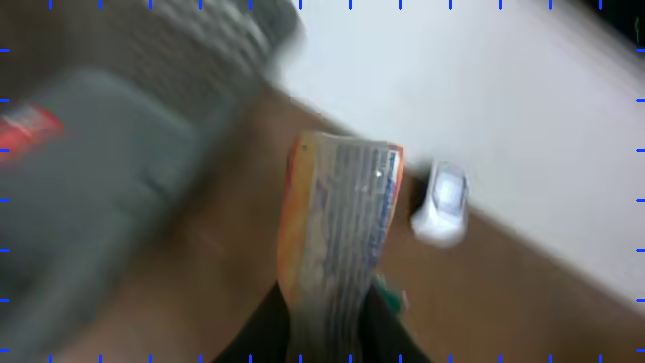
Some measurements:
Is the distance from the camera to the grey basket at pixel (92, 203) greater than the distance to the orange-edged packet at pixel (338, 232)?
Yes
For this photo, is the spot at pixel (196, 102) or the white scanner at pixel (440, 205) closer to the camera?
The spot at pixel (196, 102)
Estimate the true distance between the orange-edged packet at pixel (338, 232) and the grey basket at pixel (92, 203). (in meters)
0.416 m
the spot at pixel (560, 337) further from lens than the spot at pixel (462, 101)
Yes
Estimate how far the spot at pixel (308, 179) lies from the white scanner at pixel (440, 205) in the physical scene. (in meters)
0.582 m
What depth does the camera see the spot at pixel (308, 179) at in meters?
0.075 m
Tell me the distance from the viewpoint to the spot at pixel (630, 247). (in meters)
0.723 m
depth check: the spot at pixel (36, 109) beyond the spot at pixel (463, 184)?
No
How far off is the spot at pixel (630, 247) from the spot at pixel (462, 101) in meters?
0.544 m
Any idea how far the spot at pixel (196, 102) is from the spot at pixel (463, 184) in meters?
0.501 m
